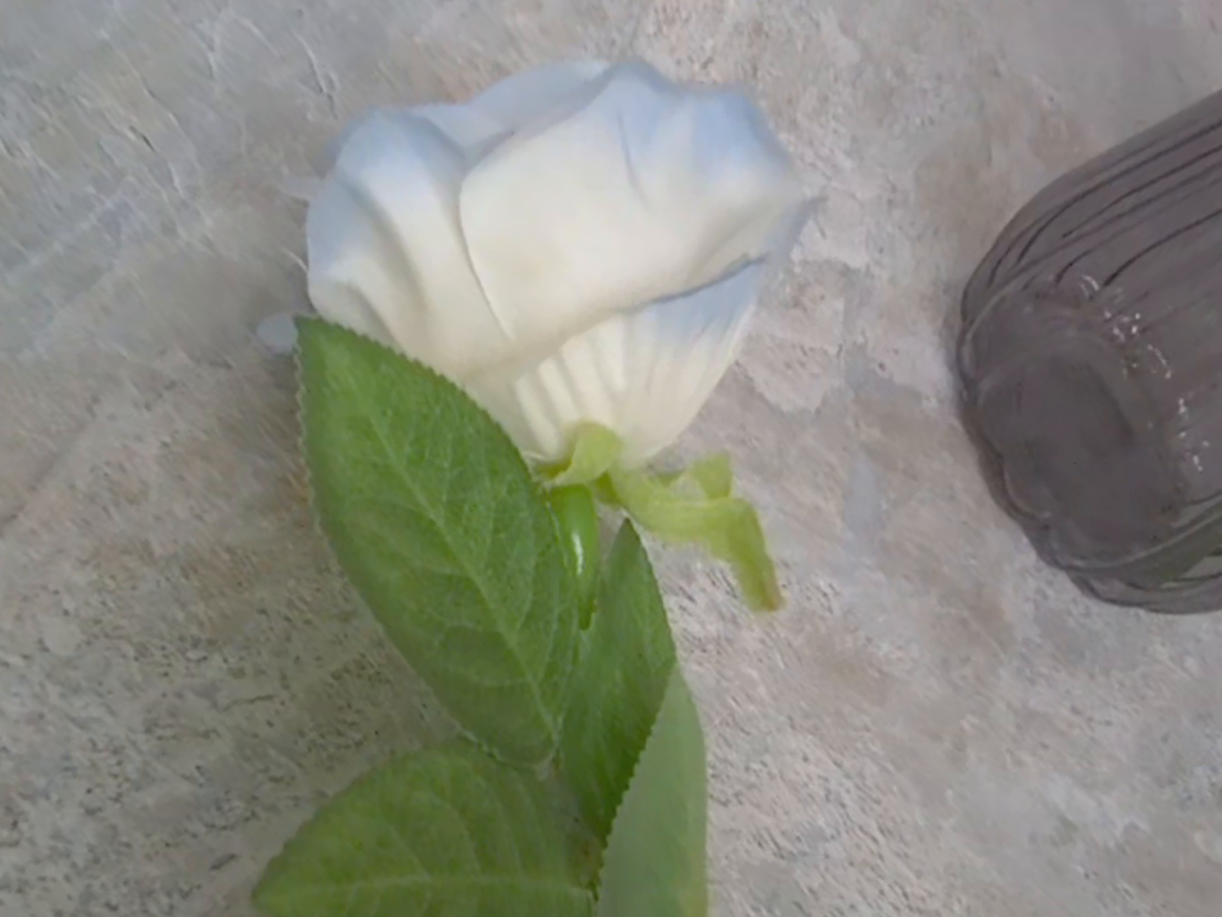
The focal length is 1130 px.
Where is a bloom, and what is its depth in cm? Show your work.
Location: (554, 235)
Edges: (452, 378), (657, 72)
Span in the image = sqrt((657 - 452)^2 + (378 - 72)^2) = 368 px
True span: about 4.7 cm
Depth = focal length * true span / span in the image = 1130 * 4.7 / 368 = 14.4 cm
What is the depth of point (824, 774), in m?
0.211
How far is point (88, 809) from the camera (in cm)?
14.7
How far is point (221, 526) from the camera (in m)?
0.167
